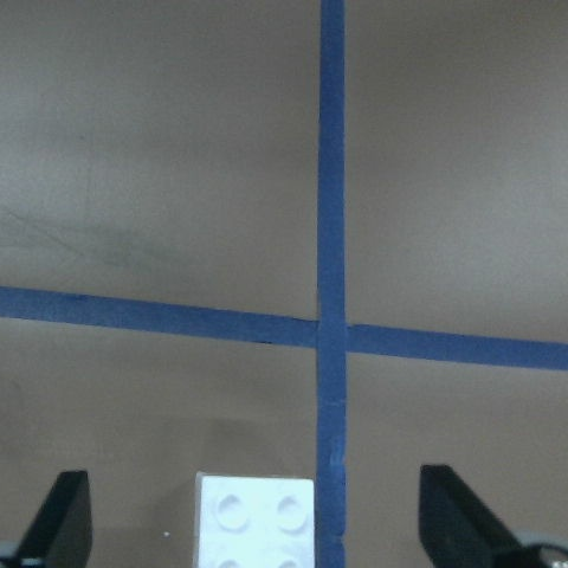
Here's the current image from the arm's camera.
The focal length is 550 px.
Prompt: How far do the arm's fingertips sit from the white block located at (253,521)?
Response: 1.2 centimetres

